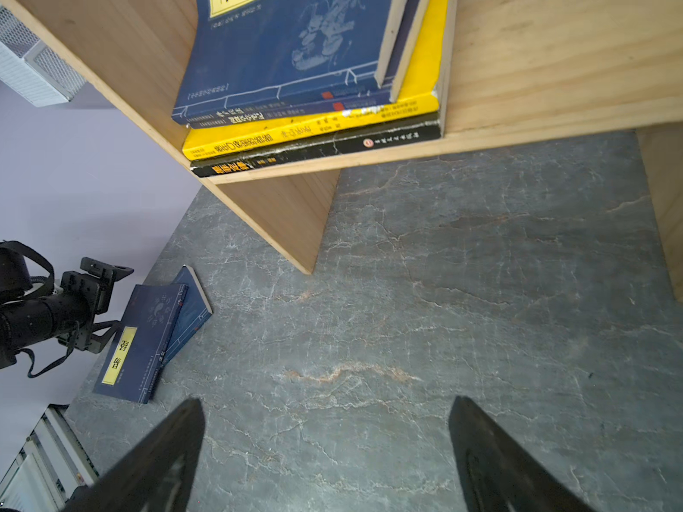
left/right shift for the yellow book @ (210, 142) ... 91 millimetres to the left
gripper line to the yellow book @ (210, 142), vertical (wrist cam) ... 54 millimetres up
fingers-to-top navy book @ (276, 52) vertical offset, tool frame ... 110 millimetres up
L/R of the top navy book @ (276, 52) w.r.t. gripper ... left
the top navy book @ (276, 52) ahead of fingertips along the approach axis ... 166 millimetres
estimated depth of the yellow book @ (210, 142) ... 235 millimetres
